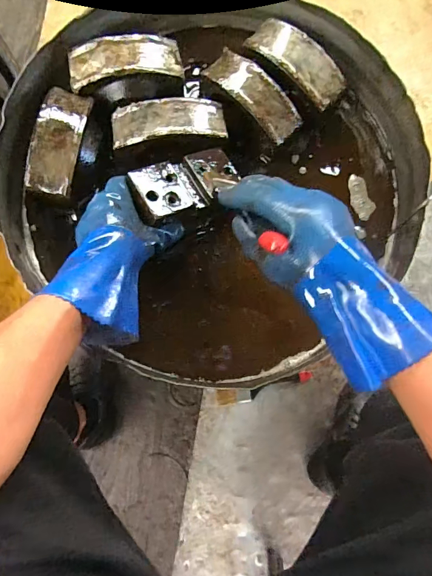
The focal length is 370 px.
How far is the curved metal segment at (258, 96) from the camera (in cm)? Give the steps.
Edges: (217, 58), (294, 132)
Actual size: about 15.1 cm
Size in the image = sqrt((294 - 217)^2 + (132 - 58)^2) = 107 px
Distance from the camera = focal length * actual size / size in the image = 370 * 15.1 / 107 = 52.2 cm
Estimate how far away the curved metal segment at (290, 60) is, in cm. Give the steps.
Edges: (259, 26), (340, 95)
Actual size: about 15.3 cm
Size in the image = sqrt((340 - 259)^2 + (95 - 26)^2) = 106 px
Distance from the camera = focal length * actual size / size in the image = 370 * 15.3 / 106 = 53.4 cm
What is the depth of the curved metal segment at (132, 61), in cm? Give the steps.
Edges: (68, 67), (179, 52)
Actual size: about 15.8 cm
Size in the image = sqrt((179 - 68)^2 + (67 - 52)^2) = 112 px
Distance from the camera = focal length * actual size / size in the image = 370 * 15.8 / 112 = 52.2 cm
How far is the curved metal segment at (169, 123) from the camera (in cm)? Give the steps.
Edges: (112, 127), (223, 115)
Actual size: about 15.5 cm
Size in the image = sqrt((223 - 112)^2 + (127 - 115)^2) = 112 px
Distance from the camera = focal length * actual size / size in the image = 370 * 15.5 / 112 = 51.2 cm
